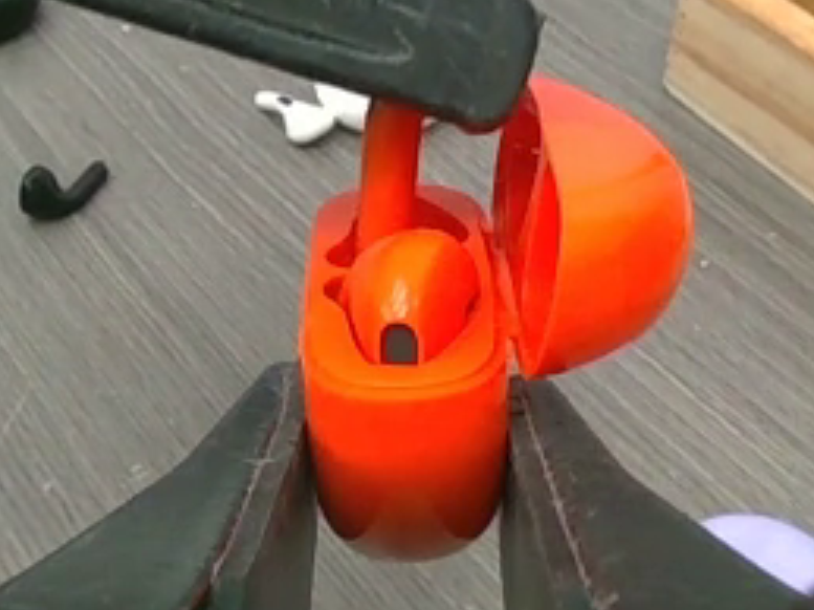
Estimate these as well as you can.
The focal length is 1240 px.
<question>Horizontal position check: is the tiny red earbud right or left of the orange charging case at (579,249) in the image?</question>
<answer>left</answer>
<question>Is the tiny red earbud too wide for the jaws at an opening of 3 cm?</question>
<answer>no</answer>
